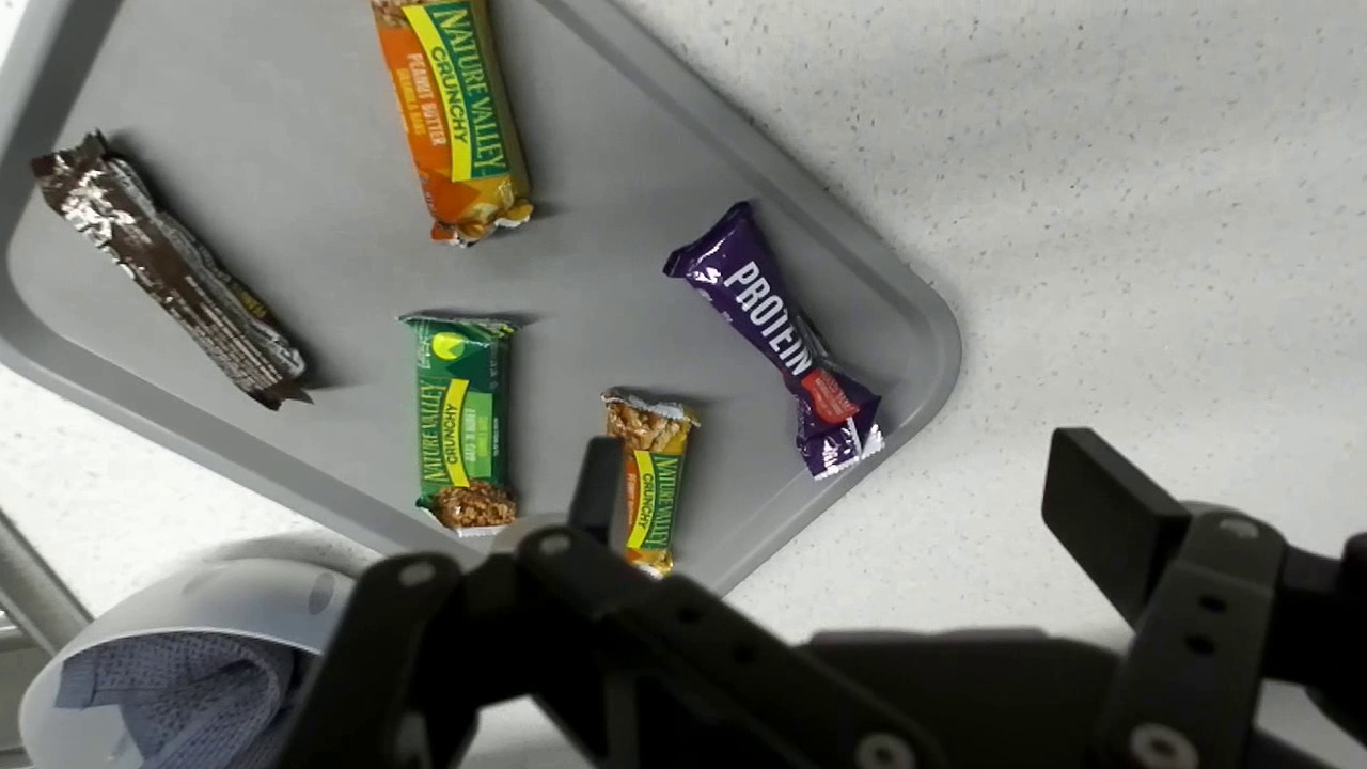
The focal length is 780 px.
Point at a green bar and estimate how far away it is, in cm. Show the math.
Location: (462, 417)
Edges: (416, 410), (507, 403)
Apparent size = sqrt((507 - 416)**2 + (410 - 403)**2) = 91 px
True size ~ 4.3 cm
Distance from the camera = focal length * true size / apparent size = 780 * 4.3 / 91 = 36.9 cm
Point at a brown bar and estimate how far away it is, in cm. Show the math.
Location: (176, 271)
Edges: (149, 295), (203, 243)
Apparent size = sqrt((203 - 149)**2 + (295 - 243)**2) = 75 px
True size ~ 3.1 cm
Distance from the camera = focal length * true size / apparent size = 780 * 3.1 / 75 = 32.2 cm
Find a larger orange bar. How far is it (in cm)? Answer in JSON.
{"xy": [455, 116], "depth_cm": 30.5}
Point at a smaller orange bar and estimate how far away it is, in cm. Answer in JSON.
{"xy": [654, 501], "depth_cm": 41.4}
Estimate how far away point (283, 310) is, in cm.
37.1
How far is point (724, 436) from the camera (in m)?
0.427
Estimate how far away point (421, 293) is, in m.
0.371
